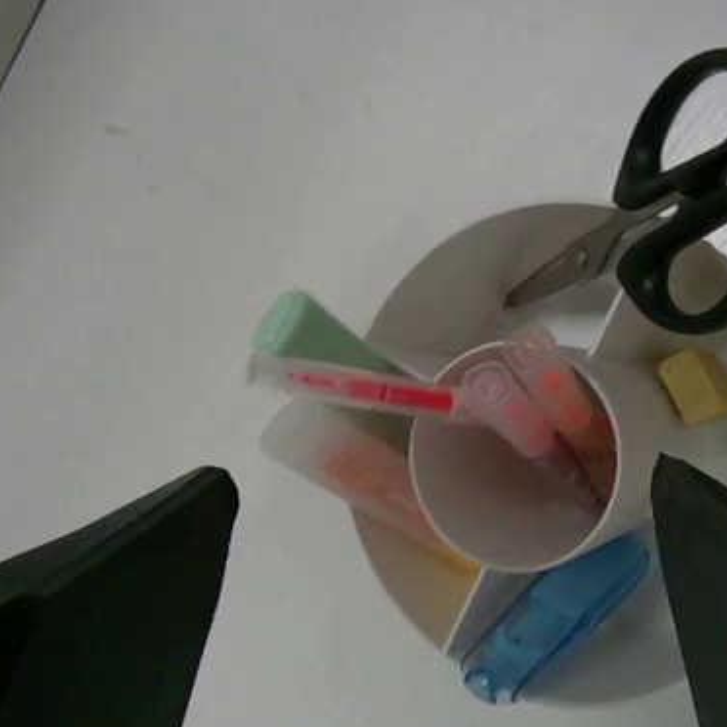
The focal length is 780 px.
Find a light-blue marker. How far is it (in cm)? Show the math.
Position in the image: (559, 620)
Opposite edges: (532, 584), (586, 638)
Size in pixels = sqrt((586 - 532)^2 + (638 - 584)^2) = 76 px
Physical size ≈ 2.2 cm
Depth = focal length * physical size / size in pixels = 780 * 2.2 / 76 = 22.6 cm
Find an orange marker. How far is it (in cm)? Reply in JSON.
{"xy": [358, 475], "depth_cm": 24.5}
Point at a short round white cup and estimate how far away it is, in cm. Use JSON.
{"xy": [475, 487], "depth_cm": 22.4}
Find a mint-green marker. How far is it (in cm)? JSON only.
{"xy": [311, 331], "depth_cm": 22.2}
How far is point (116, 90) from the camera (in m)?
0.462
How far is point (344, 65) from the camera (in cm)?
38.2
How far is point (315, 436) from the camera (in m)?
0.237
